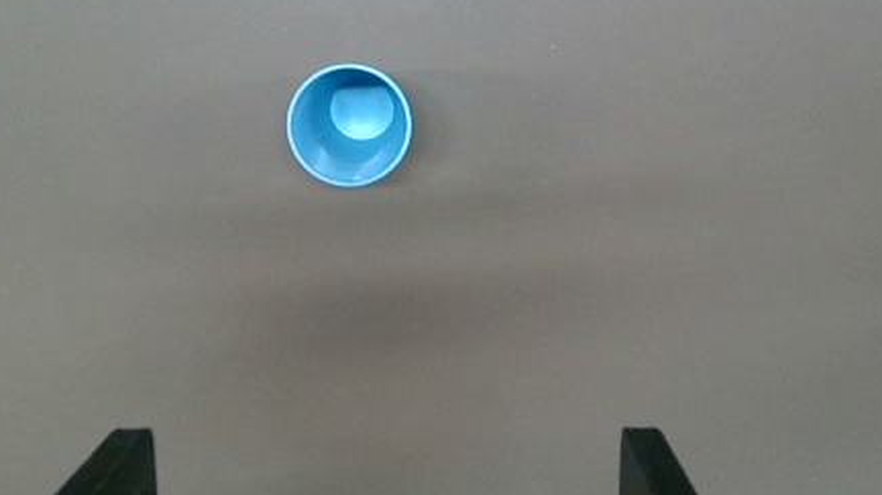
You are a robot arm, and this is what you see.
Width of the blue cup please. (in mm) Tell me briefly. Answer: Probably around 87 mm.
